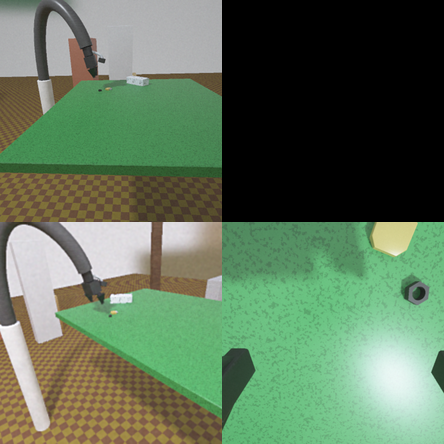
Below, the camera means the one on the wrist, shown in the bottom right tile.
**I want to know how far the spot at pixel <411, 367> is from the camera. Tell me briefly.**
The spot at pixel <411, 367> sits 15.6 cm from the camera.

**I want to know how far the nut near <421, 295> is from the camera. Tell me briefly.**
The nut near <421, 295> sits 13.2 cm from the camera.

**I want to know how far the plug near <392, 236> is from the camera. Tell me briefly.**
The plug near <392, 236> sits 11.6 cm from the camera.

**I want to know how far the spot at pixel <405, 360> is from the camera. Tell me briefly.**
The spot at pixel <405, 360> sits 15.4 cm from the camera.

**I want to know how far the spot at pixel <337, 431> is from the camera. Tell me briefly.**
The spot at pixel <337, 431> sits 17.8 cm from the camera.

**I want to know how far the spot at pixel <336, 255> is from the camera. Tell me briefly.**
The spot at pixel <336, 255> sits 12.9 cm from the camera.

